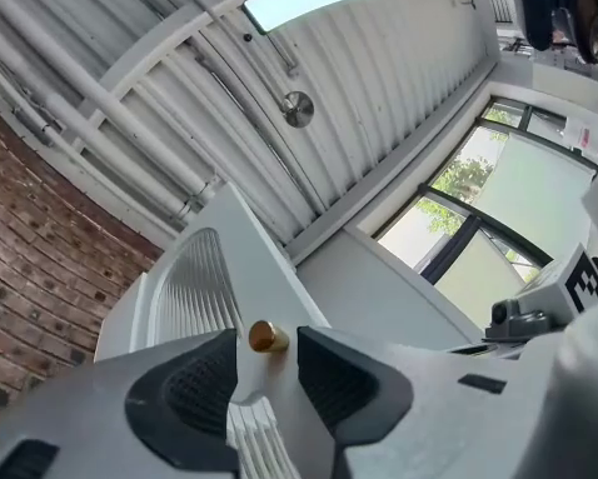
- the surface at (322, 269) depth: 169.9 cm
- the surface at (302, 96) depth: 86.5 cm
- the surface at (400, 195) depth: 185.3 cm
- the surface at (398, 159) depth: 178.1 cm
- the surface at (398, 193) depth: 180.6 cm
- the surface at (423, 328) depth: 108.2 cm
